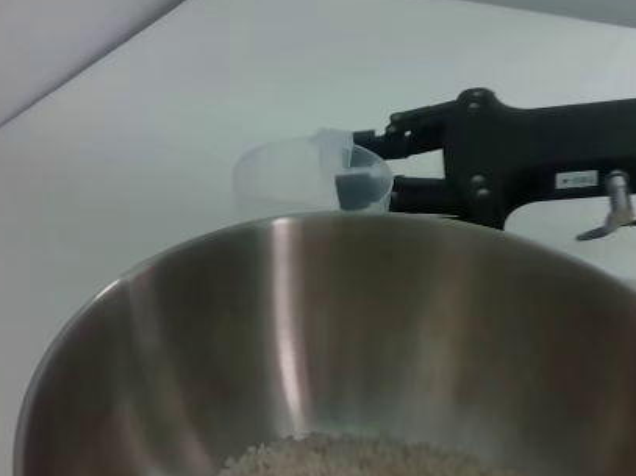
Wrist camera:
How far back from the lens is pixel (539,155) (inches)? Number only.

16.8

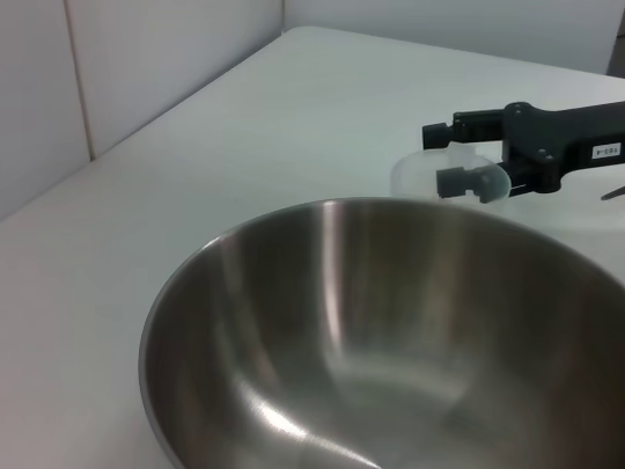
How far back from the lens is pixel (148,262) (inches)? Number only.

18.9

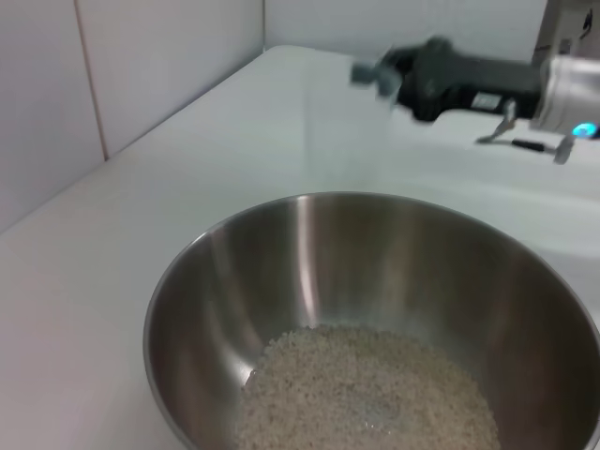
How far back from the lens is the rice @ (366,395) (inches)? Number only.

13.8

